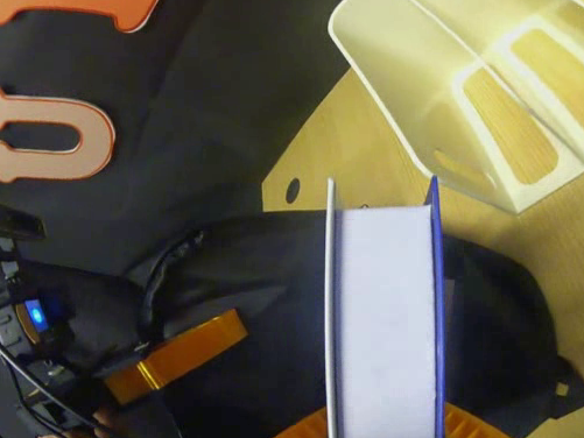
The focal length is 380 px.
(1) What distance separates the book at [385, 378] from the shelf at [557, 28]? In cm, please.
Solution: 42.2cm
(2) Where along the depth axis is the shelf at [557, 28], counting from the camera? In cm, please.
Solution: 27.5cm
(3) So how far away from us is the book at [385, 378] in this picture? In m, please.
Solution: 0.098m
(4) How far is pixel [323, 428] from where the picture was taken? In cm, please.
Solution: 11.1cm
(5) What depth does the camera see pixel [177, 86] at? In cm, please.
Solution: 59.6cm
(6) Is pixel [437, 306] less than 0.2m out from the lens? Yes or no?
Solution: yes
